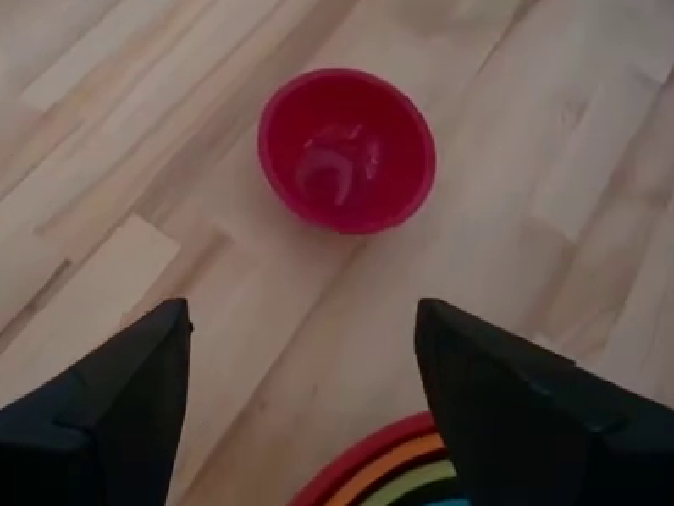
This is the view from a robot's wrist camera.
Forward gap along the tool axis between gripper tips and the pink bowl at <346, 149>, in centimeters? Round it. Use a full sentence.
The gripper's remaining advance to be level with the pink bowl at <346, 149> is 29cm.
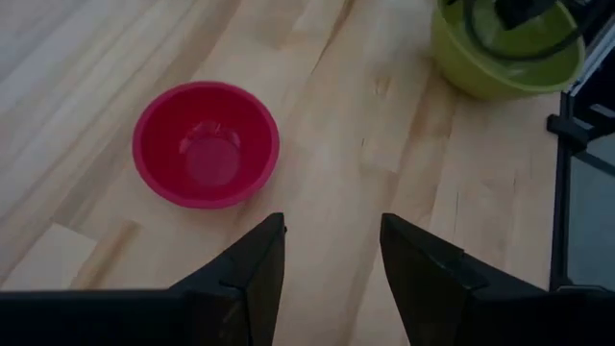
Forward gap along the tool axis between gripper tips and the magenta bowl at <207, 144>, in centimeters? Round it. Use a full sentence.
The gripper's remaining advance to be level with the magenta bowl at <207, 144> is 19cm.
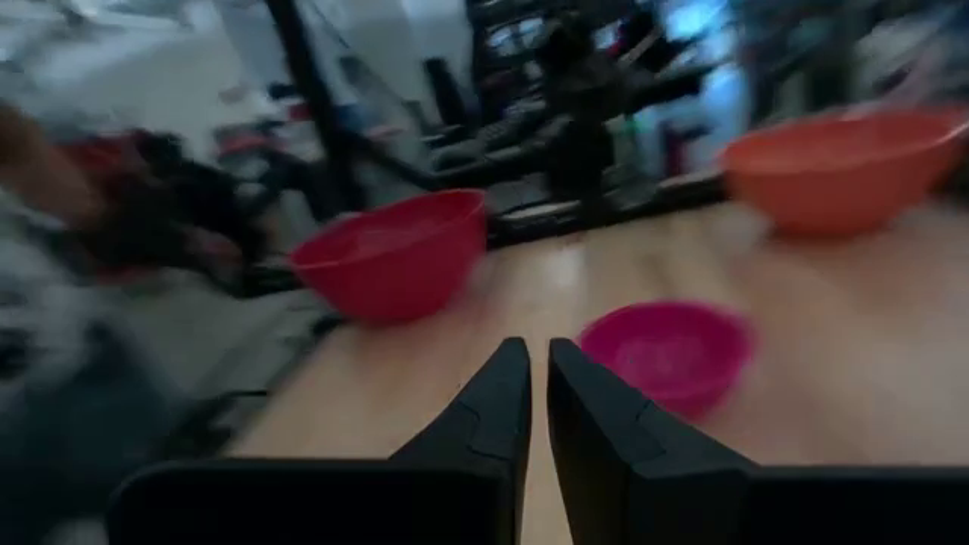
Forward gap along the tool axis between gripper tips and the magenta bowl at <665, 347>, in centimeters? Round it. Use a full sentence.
The gripper's remaining advance to be level with the magenta bowl at <665, 347> is 23cm.
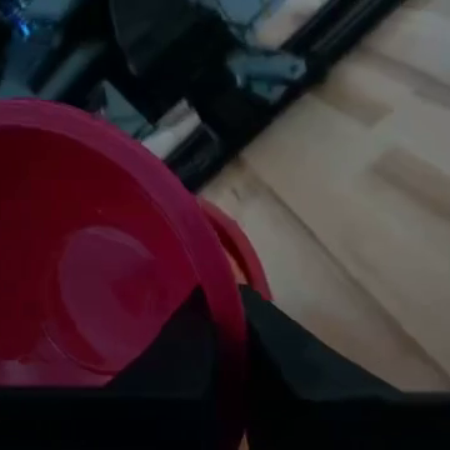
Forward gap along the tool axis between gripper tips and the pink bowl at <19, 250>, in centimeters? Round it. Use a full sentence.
The gripper's remaining advance to be level with the pink bowl at <19, 250> is 3cm.
